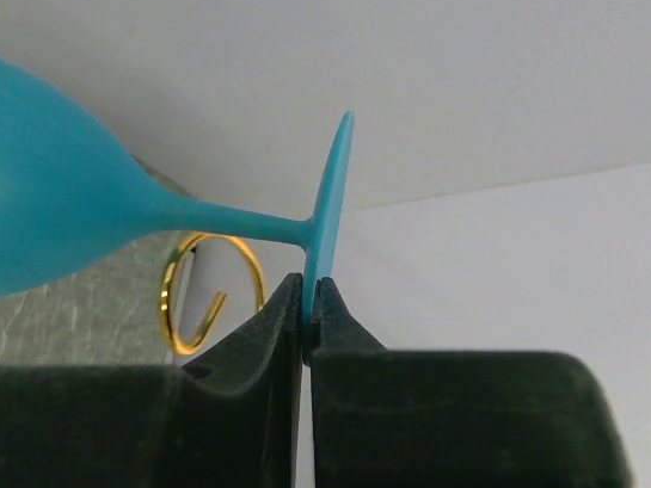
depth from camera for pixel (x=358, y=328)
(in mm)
I'd say 98 mm.

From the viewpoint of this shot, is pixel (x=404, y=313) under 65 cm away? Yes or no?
Yes.

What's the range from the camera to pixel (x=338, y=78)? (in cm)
The camera is 35.1 cm from pixel (x=338, y=78).

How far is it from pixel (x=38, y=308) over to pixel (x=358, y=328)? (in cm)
About 38.4 cm, straight-line.

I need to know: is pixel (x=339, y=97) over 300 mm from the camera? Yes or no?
Yes.

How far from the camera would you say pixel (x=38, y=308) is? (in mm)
Approximately 391 mm.

